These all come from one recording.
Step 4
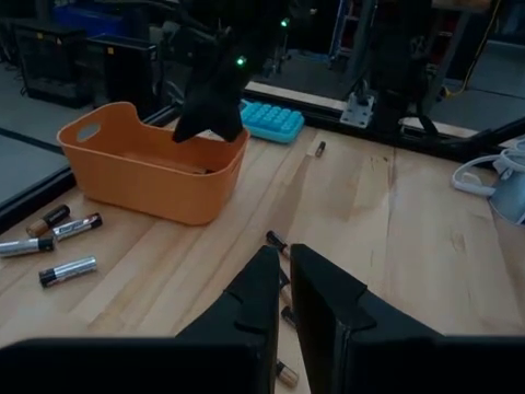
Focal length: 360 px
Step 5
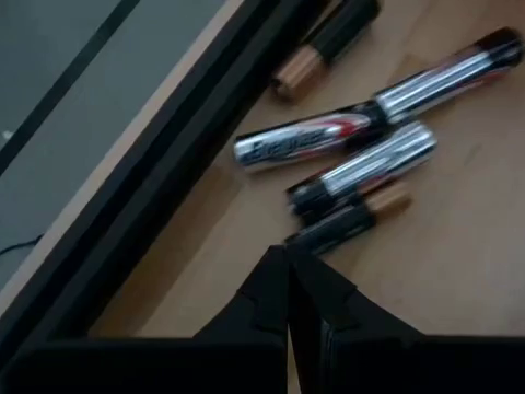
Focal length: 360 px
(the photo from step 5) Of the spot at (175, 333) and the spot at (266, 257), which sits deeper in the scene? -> spot at (175, 333)
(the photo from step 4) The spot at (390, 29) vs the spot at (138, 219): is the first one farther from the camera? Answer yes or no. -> Yes.
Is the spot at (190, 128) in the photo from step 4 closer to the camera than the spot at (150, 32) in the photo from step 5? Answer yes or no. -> Yes.
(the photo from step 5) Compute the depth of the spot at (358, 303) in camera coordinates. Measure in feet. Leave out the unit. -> 0.2
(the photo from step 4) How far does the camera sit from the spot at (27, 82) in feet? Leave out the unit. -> 8.6
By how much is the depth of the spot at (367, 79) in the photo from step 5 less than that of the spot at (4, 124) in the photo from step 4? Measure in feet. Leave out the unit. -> 7.0
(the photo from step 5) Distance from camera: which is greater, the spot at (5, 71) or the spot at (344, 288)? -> spot at (5, 71)
